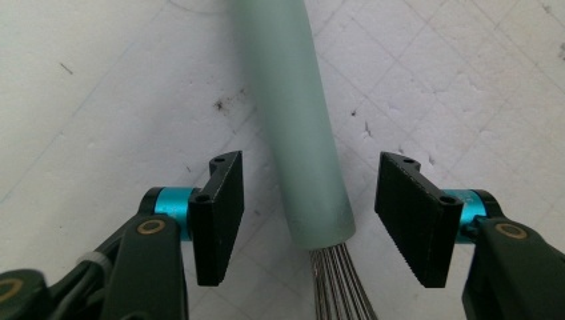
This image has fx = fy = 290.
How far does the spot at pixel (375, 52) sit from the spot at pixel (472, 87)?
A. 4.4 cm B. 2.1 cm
A.
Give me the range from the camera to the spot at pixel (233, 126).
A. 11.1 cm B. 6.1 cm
A.
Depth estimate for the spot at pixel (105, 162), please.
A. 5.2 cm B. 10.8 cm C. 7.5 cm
B.
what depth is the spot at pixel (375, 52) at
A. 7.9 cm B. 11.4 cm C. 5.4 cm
B.
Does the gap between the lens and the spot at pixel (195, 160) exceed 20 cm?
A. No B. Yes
A.
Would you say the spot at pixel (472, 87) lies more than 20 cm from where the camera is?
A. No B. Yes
A.
